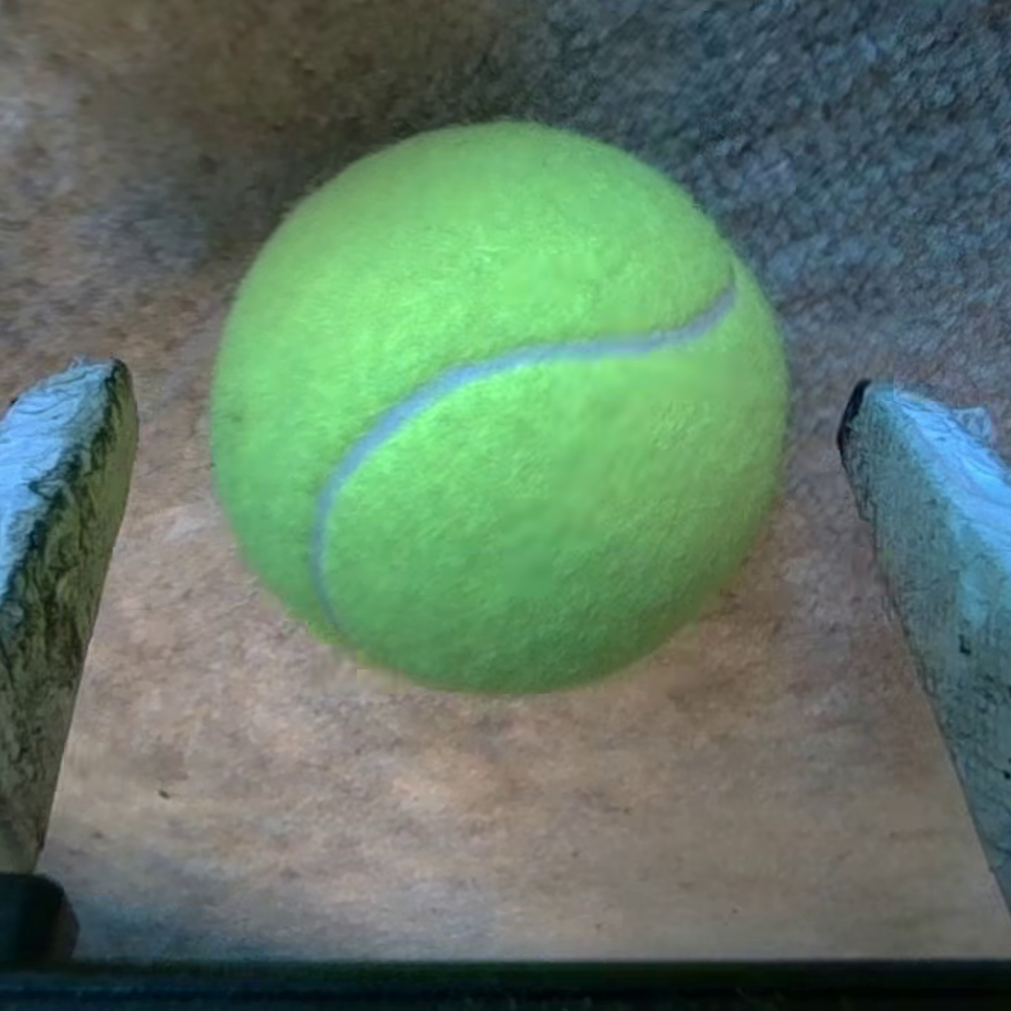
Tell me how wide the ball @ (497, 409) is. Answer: 6 centimeters.
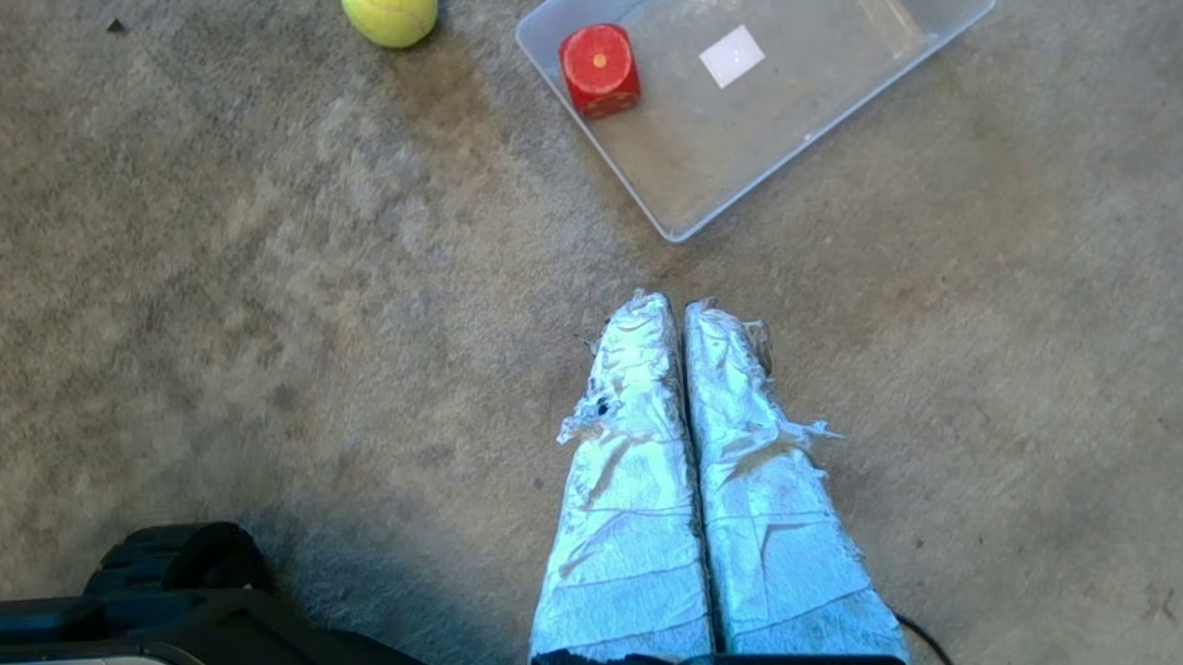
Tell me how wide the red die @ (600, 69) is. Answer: 5 centimeters.
